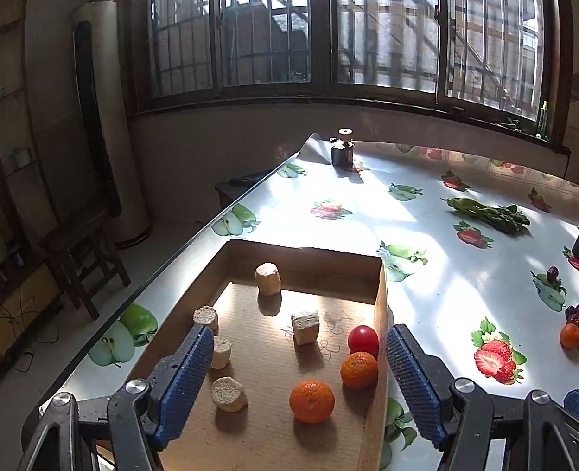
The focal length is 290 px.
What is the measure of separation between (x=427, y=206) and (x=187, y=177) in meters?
1.60

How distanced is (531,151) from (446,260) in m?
1.20

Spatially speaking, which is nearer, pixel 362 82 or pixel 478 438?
pixel 478 438

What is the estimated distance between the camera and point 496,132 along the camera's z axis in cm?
101.1

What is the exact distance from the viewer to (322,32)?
119.1cm

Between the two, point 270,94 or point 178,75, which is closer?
point 270,94

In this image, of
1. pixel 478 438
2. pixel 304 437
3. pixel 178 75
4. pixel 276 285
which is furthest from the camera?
pixel 178 75

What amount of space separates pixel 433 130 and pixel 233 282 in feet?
3.98

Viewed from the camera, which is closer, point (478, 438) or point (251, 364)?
point (478, 438)

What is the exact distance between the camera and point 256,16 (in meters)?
1.26

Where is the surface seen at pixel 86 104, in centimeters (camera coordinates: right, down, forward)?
(-121.1, -79.6, 125.1)

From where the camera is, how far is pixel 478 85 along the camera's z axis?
1.04 m

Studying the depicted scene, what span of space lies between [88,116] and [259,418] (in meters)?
1.84

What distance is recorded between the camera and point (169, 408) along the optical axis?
0.223 ft

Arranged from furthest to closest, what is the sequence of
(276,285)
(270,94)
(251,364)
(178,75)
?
(178,75)
(270,94)
(276,285)
(251,364)

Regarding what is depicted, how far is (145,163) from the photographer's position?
1.81m

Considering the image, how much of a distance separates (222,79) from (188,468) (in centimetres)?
178.1

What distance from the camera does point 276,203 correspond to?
535 millimetres

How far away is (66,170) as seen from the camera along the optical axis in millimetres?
1333

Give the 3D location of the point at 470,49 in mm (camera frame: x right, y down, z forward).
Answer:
(861, -925, 959)

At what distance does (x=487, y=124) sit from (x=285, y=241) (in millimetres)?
1212

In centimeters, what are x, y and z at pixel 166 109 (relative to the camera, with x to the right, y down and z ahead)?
(-78.4, -80.6, 156.5)

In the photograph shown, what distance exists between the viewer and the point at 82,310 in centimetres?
125.7
